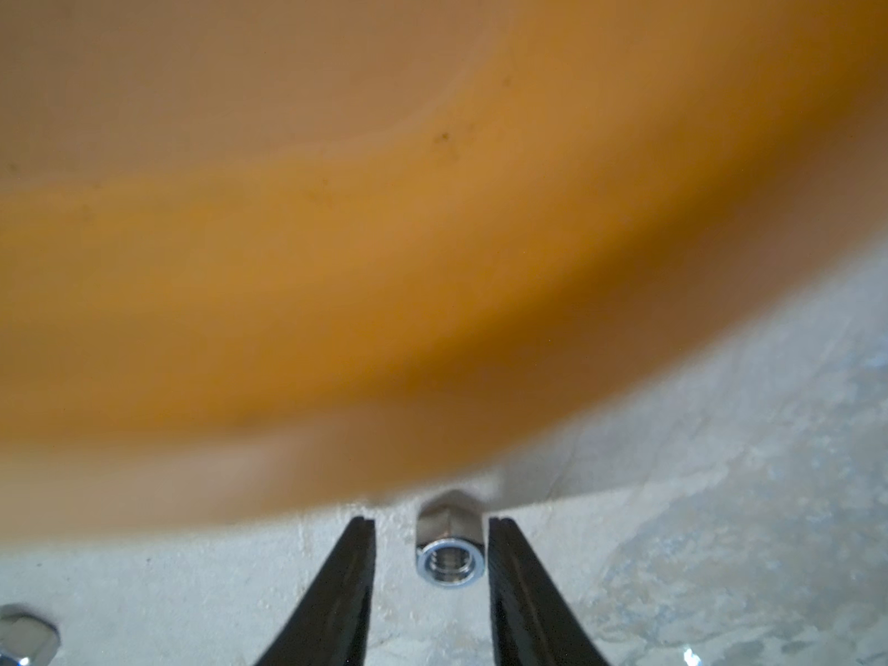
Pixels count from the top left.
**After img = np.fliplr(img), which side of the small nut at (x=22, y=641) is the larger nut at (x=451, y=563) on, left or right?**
left

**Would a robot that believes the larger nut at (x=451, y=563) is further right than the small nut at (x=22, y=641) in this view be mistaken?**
no

